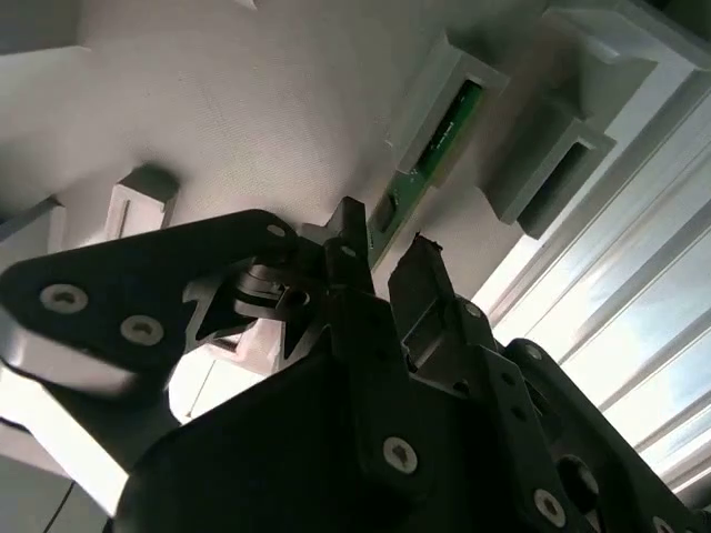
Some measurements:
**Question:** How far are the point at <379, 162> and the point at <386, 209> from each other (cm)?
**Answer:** Approximately 1.7 centimeters.

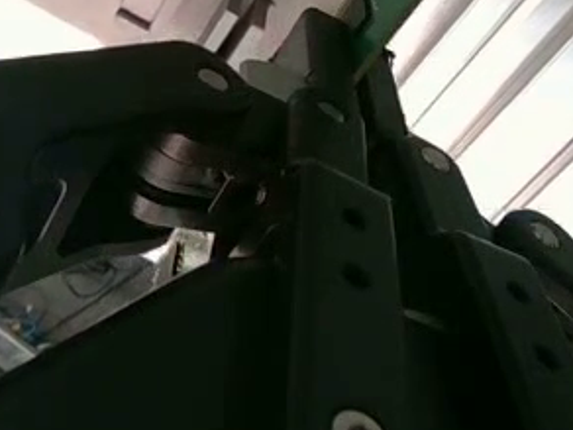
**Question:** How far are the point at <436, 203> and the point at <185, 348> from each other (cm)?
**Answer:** Approximately 5.6 centimeters.

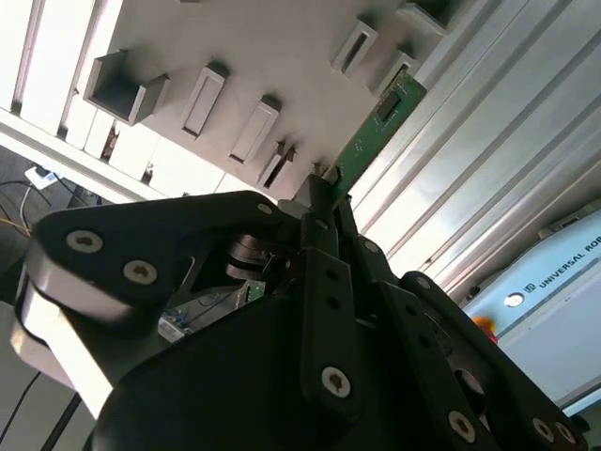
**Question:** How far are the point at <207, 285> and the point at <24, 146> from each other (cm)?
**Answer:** Approximately 32.5 centimeters.

